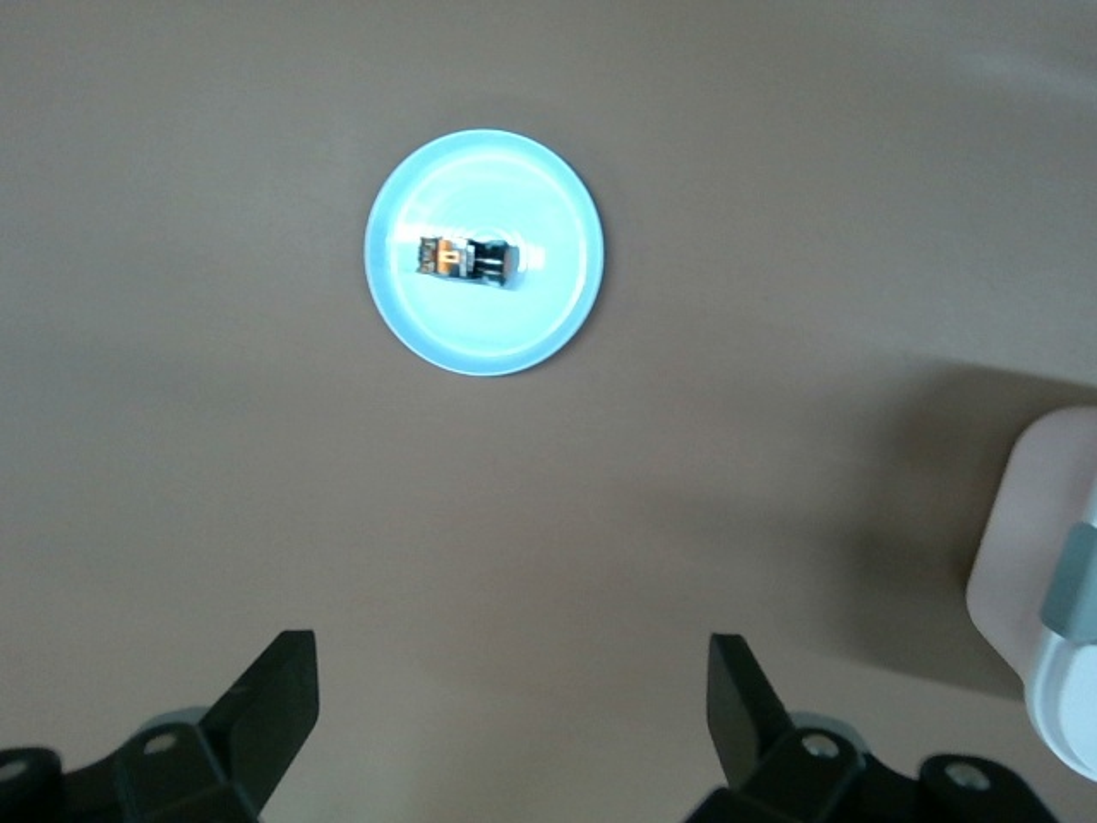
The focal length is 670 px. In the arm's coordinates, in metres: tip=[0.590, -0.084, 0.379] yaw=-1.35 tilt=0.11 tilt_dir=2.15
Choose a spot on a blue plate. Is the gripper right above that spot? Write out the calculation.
Blue plate: at (473, 184)
Where the gripper would land: (588, 435)
Offset right in the picture ~ -0.086 m
Offset up in the picture ~ 0.199 m
Picture right, in the arm's axes = (cos(yaw), sin(yaw)) = (cos(-1.35), sin(-1.35)) = (0.219, -0.976)
Picture up, in the arm's axes = (-sin(yaw), cos(yaw)) = (0.976, 0.219)
Move = offset right * picture right + offset up * picture up = -0.086 * (0.219, -0.976) + 0.199 * (0.976, 0.219) = (0.175, 0.128) m
New position = tip + move = (0.590, -0.084) + (0.175, 0.128) = (0.765, 0.044) m
Distance to move = sqrt(0.175**2 + 0.128**2) = 0.217 m
Lined up (within 0.02 m)? 0.217 >= 0.02, so no
